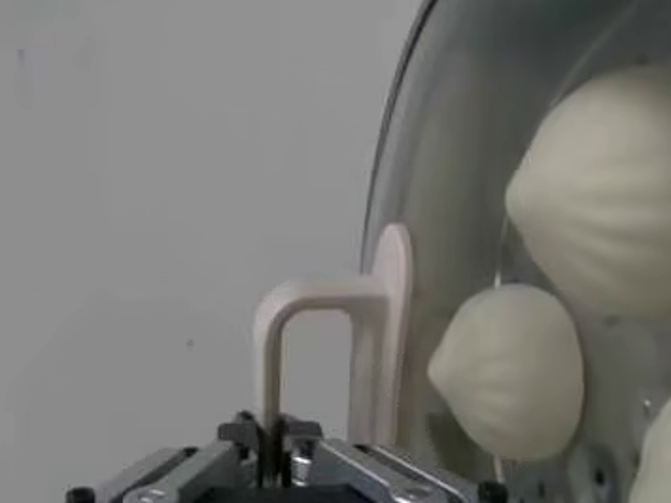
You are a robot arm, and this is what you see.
Between the point at (532, 358) and the point at (301, 231), the one more in the foreground is the point at (532, 358).
From where the picture was taken, the point at (326, 331) is about 0.512 m away.
Between the point at (348, 341) and the point at (55, 261), the distance is 0.245 m.
Measured from the camera, the point at (68, 195) is 0.469 m away.
Depth comparison of the point at (348, 341) and the point at (537, 295): the farther is the point at (348, 341).
Relative to the camera, the point at (55, 261) sits at a depth of 0.468 m.
